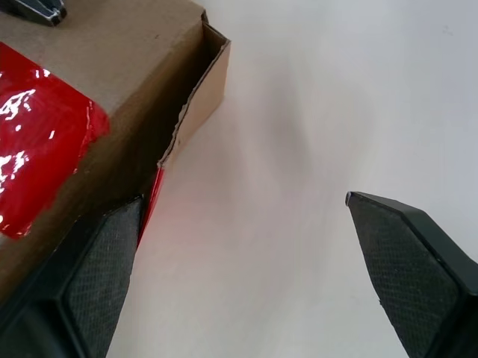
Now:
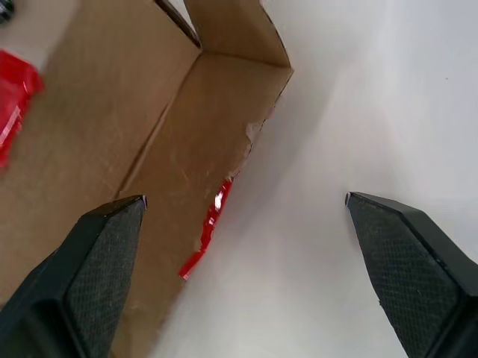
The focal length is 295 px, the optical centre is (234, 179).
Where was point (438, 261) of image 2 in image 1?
on the gripper
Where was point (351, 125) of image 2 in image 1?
[341, 185]
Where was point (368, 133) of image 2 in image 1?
hidden
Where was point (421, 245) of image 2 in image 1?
on the gripper
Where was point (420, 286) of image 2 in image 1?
on the gripper
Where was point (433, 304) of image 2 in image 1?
on the gripper
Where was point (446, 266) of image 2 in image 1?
on the gripper
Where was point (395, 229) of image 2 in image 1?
on the gripper
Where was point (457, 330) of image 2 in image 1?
on the gripper
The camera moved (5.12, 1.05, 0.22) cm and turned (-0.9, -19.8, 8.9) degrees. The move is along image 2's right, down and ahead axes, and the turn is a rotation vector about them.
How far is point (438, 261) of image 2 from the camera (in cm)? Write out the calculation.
Match in image 1: it moves with the camera, so can't triangulate
Depth ≈ 6.1 cm
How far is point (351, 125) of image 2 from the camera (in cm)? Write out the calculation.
Match in image 1: (341, 185)
Lens distortion: small
With the camera's turn undone = (341, 185) rotated by (0.9, 19.8, -8.9) degrees = (478, 152)
Shift in x = 478 - 351 = 127 px
Pixels from centre = 478 - 234 = 244 px
Depth = (focal length · move right - pixels from centre · move ahead) / shift = (295 · 5.12 - 244 · 0.22) / 127 = (1510.4 - 53.68) / 127 = 1456.72 / 127 = 11.5 cm
